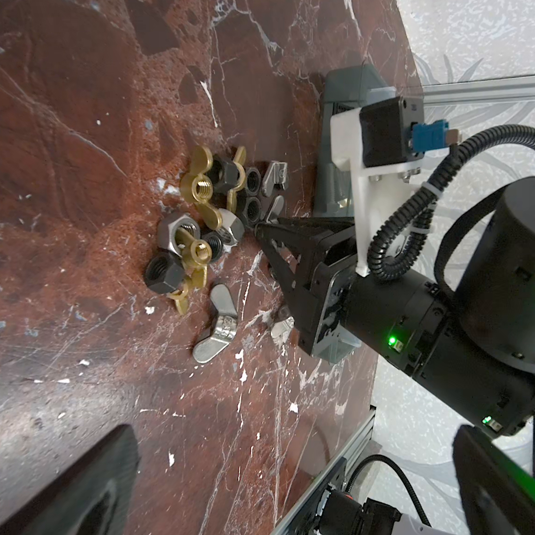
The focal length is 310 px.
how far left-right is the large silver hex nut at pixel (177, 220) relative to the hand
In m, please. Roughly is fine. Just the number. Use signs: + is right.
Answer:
-0.07
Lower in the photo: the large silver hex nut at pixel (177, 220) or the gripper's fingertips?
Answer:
the gripper's fingertips
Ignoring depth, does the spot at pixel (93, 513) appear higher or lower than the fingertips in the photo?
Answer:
lower
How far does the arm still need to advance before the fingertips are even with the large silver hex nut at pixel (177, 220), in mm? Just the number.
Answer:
115
